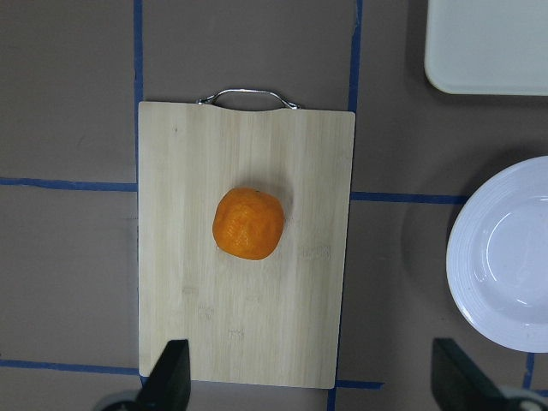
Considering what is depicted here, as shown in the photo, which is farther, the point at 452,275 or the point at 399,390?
the point at 399,390

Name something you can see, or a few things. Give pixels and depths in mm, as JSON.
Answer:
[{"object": "orange", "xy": [248, 223], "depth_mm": 389}]

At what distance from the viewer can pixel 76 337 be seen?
50.0 centimetres

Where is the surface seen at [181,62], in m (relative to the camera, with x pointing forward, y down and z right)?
(0.443, -0.162, -0.106)

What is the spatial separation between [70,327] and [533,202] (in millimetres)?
569

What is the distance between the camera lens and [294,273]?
467 millimetres

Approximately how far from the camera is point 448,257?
43.5cm

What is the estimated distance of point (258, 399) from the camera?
1.653 ft

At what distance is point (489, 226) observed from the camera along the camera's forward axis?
44.3 centimetres

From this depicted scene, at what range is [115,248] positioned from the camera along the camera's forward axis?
0.479 meters

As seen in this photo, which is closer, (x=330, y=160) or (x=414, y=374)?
(x=330, y=160)

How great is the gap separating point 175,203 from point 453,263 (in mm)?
320

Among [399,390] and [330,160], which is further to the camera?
[399,390]

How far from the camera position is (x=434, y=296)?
1.564 feet

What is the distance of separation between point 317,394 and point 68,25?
1.725 ft

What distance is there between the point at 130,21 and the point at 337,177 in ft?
0.944

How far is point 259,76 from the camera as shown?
0.443 m

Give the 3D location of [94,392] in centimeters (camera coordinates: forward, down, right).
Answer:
(51.1, 23.9, -23.4)
